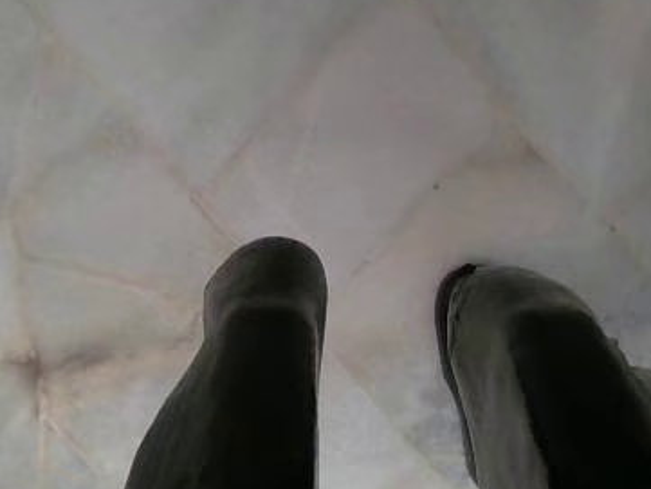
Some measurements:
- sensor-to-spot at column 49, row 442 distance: 27.8 in.
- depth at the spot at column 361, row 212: 26.0 in.
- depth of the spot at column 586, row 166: 25.1 in.
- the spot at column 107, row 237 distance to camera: 27.0 in.
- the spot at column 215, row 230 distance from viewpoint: 26.6 in.
